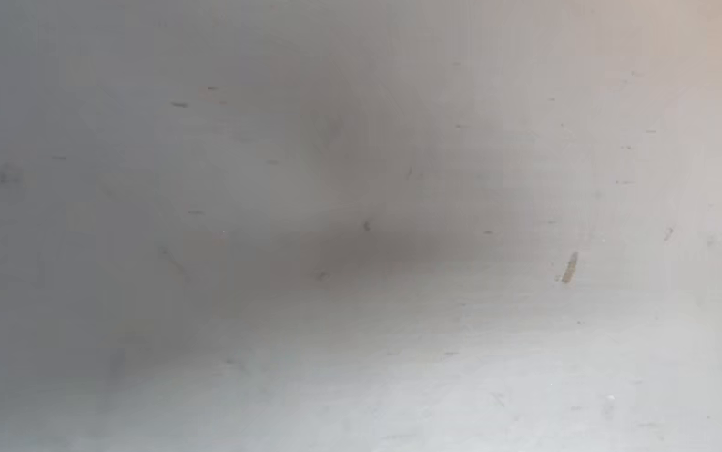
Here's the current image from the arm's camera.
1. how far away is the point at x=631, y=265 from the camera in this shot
0.150 m
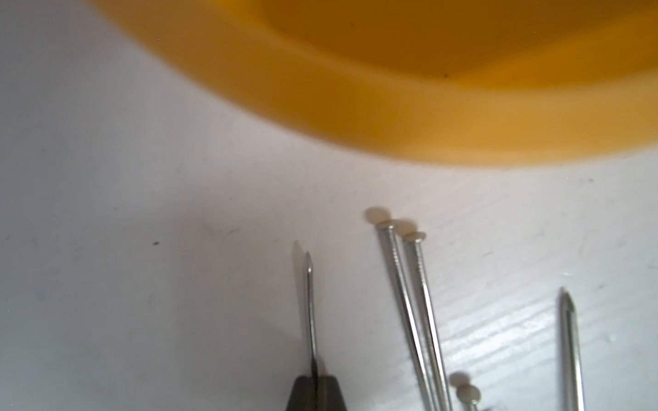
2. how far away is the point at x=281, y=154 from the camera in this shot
0.078 m
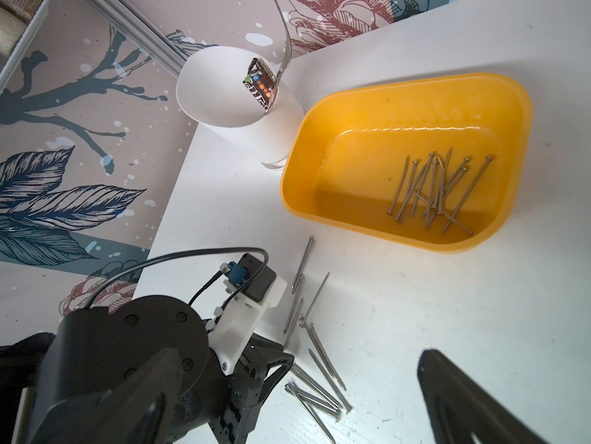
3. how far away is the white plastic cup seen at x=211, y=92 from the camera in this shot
0.369 m
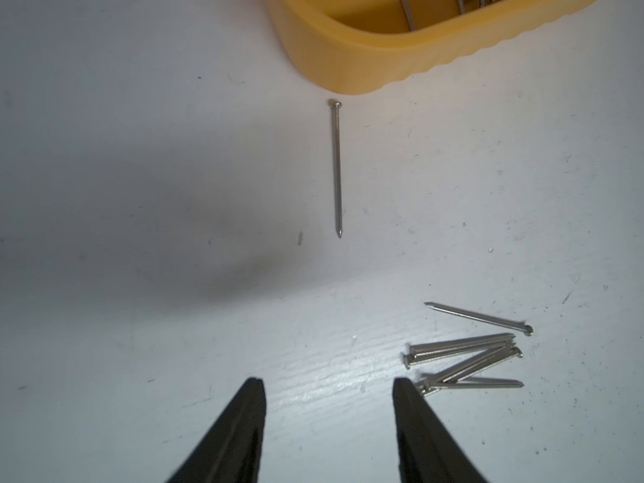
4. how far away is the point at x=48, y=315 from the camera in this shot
0.152 m
